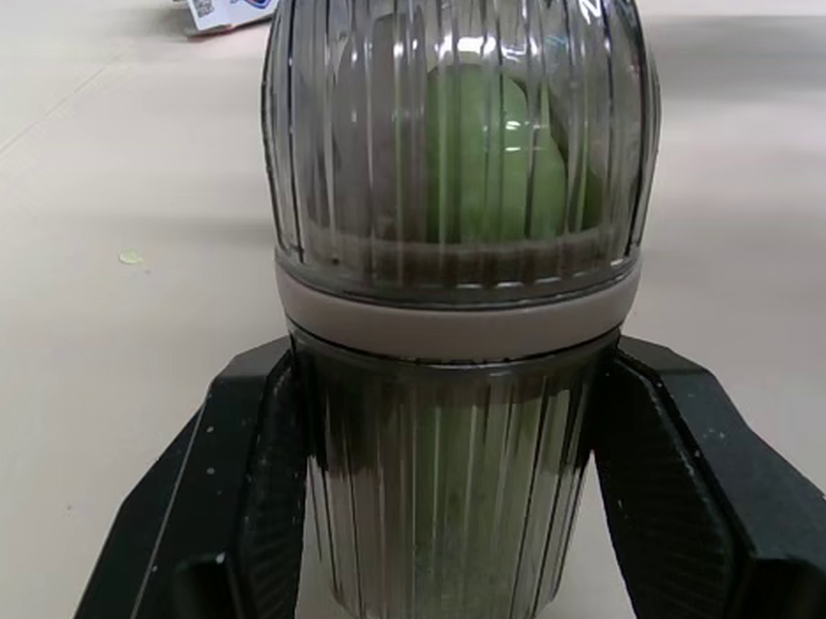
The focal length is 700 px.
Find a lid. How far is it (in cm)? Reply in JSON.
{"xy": [461, 94], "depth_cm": 7.0}
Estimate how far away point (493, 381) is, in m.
0.08
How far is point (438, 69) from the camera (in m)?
0.07
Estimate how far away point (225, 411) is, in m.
0.07
